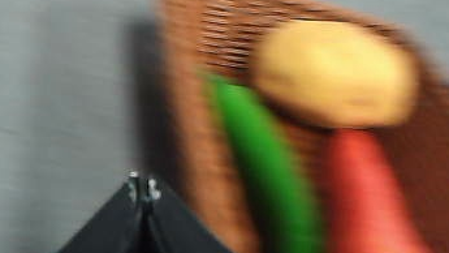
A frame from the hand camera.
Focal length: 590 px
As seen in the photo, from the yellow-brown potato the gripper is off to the left.
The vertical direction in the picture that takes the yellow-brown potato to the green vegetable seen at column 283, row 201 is down.
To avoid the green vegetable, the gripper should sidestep left.
